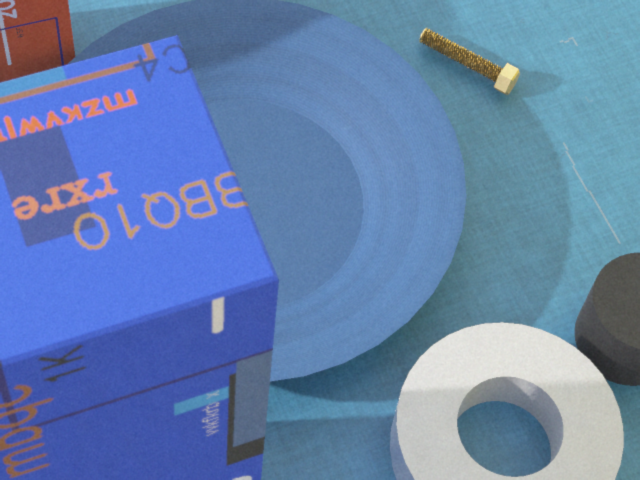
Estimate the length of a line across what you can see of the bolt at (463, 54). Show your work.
Real size ≈ 3.8 cm
Edges: (422, 32), (515, 83)
Size in pixels = √((515 - 422)² + (83 - 32)²) = 106 px
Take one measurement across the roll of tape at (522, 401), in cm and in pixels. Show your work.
Real size ≈ 6.6 cm
Edges: (398, 401), (615, 401)
Size in pixels = 615 - 398 = 217 px
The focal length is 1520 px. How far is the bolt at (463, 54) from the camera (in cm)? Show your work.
Distance = focal length · real size / size in pixels = 1520 · 3.8 / 106 = 54.5 cm
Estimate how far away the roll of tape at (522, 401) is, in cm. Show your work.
Distance = focal length · real size / size in pixels = 1520 · 6.6 / 217 = 46.2 cm
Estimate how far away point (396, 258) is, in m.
0.483
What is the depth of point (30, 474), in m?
0.300
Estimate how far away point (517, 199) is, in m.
0.511
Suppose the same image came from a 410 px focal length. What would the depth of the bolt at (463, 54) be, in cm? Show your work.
Distance = focal length · real size / size in pixels = 410 · 3.8 / 106 = 14.7 cm
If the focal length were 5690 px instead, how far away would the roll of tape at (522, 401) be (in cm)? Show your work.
Distance = focal length · real size / size in pixels = 5690 · 6.6 / 217 = 173.1 cm
